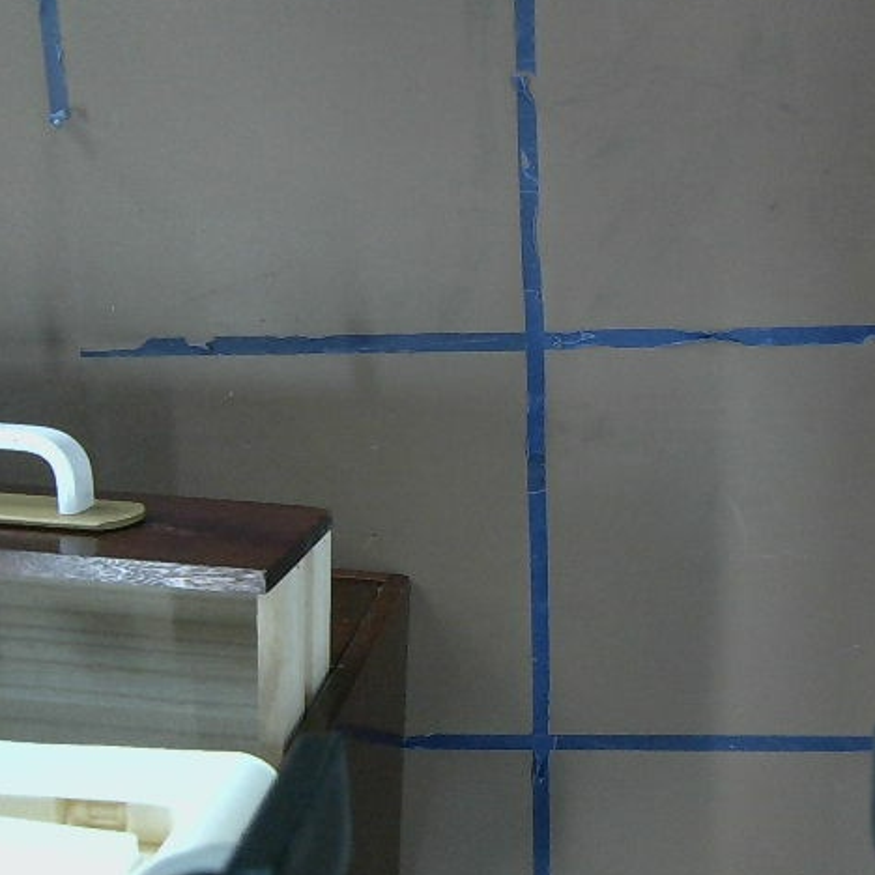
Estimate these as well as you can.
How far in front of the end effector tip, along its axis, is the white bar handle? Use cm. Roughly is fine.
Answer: 21
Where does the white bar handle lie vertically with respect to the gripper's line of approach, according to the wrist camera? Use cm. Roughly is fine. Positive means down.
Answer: -3
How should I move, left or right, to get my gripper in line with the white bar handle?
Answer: left
